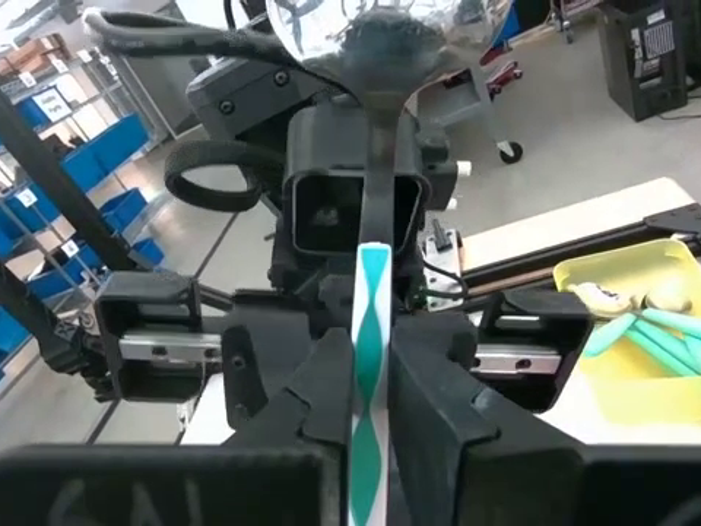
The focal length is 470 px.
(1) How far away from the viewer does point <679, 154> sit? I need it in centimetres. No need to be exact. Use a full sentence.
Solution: In this image, the depth of point <679, 154> is roughly 218 centimetres.
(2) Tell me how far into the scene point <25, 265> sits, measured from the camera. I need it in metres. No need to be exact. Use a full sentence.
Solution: The estimated depth of point <25, 265> from the camera is 3.36 metres.
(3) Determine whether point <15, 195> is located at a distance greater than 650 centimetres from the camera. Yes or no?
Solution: No
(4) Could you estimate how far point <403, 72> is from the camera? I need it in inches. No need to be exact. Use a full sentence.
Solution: In camera coordinates, point <403, 72> has a depth of 3 inches.
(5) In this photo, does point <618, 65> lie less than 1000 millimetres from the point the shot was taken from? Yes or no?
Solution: No
